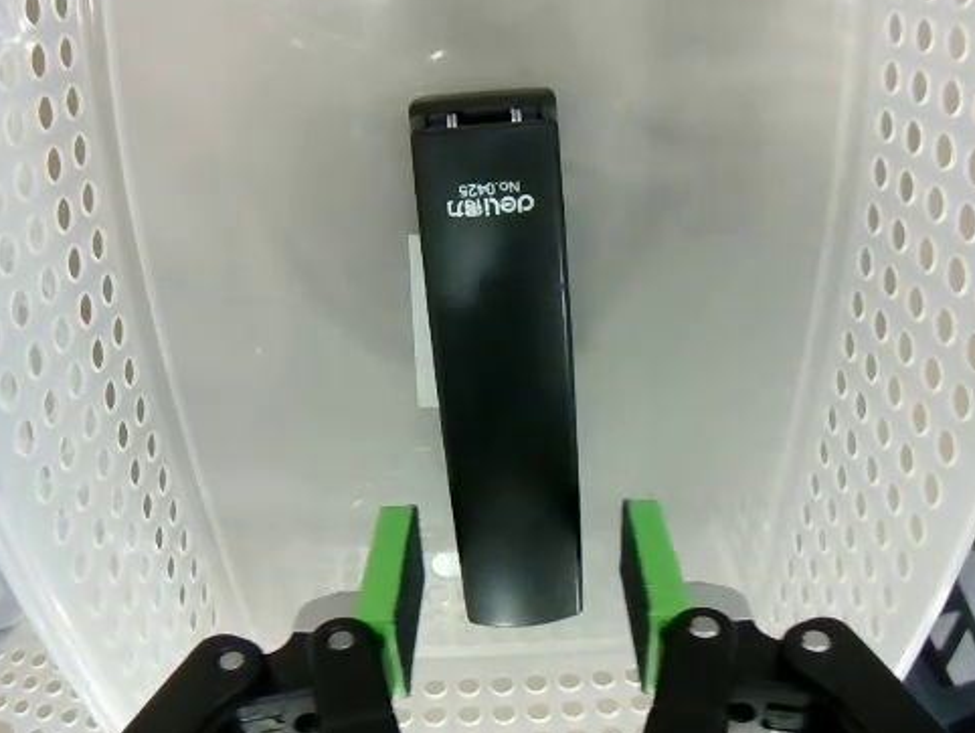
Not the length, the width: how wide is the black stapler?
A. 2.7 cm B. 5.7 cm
A

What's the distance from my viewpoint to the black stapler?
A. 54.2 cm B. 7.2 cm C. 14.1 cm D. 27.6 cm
C

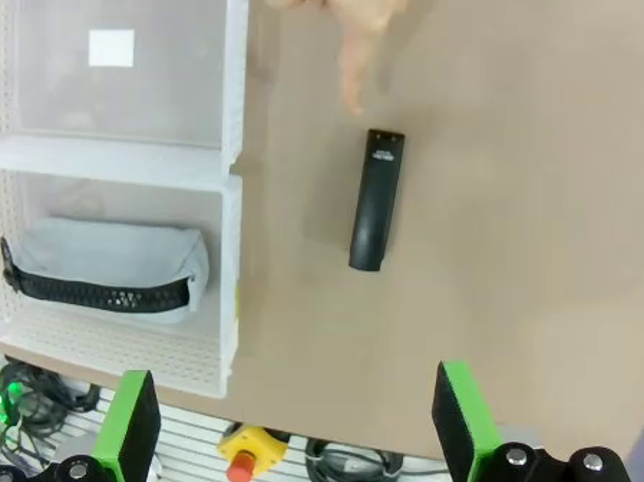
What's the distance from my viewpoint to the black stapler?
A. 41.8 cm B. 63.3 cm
A

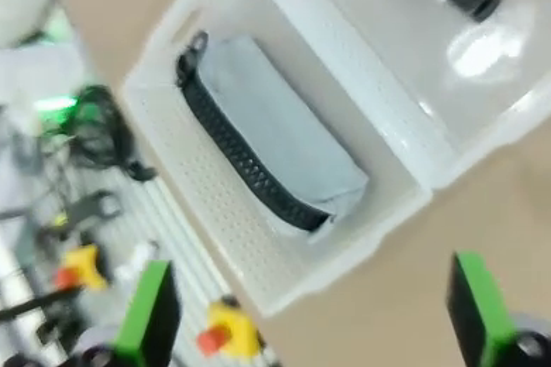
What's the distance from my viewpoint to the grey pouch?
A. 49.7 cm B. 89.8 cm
A

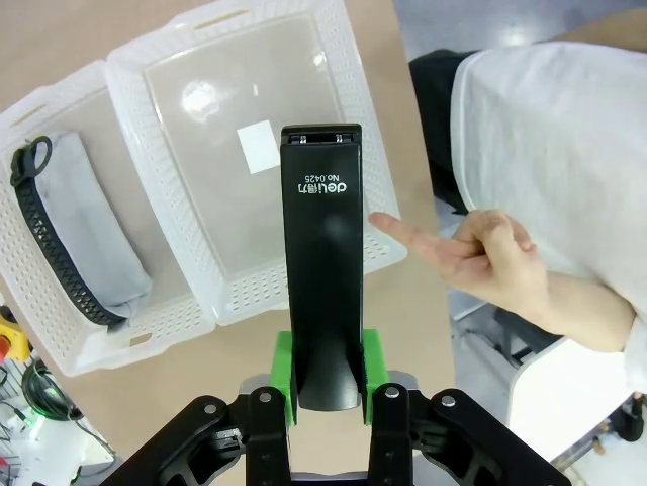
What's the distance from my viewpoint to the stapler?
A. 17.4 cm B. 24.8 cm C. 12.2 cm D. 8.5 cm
C

